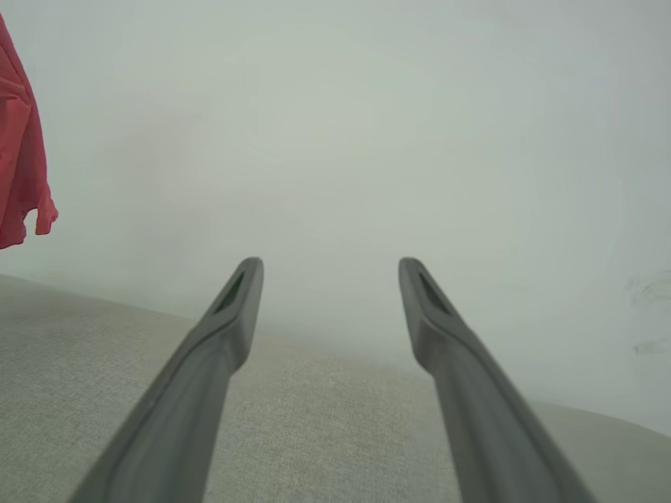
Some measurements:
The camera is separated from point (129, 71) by 54cm.
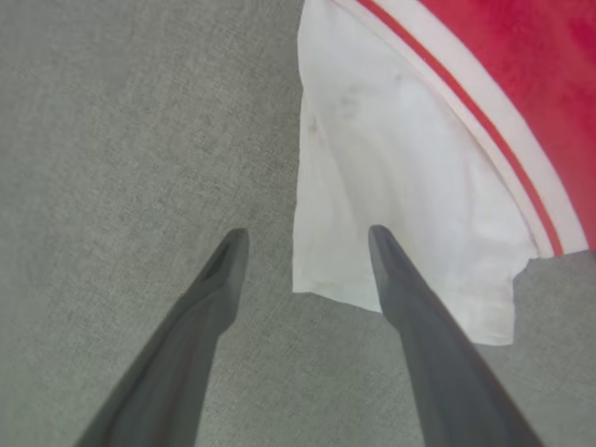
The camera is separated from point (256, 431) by 17cm.
